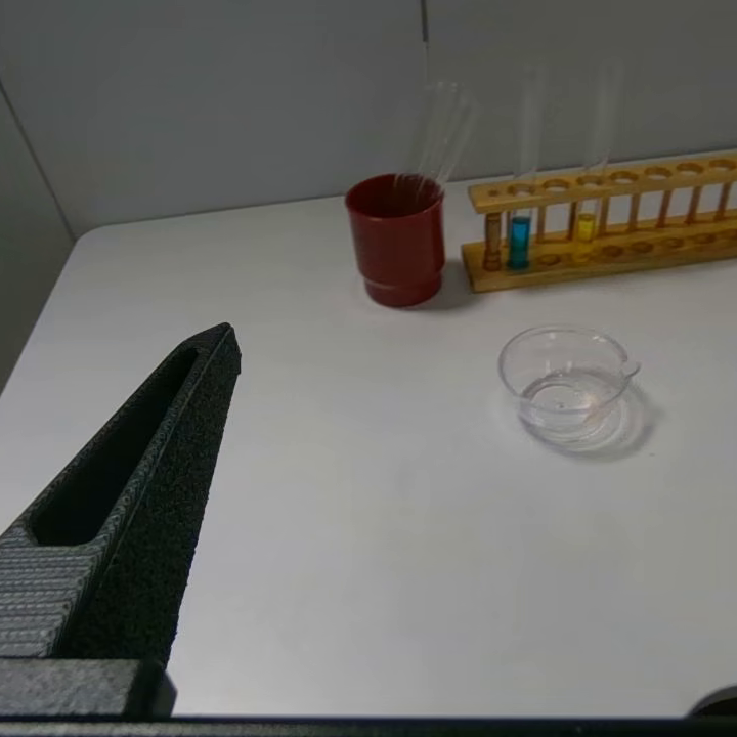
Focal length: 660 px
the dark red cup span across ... 7.0 centimetres
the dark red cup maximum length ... 11.3 centimetres
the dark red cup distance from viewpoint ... 51.2 centimetres
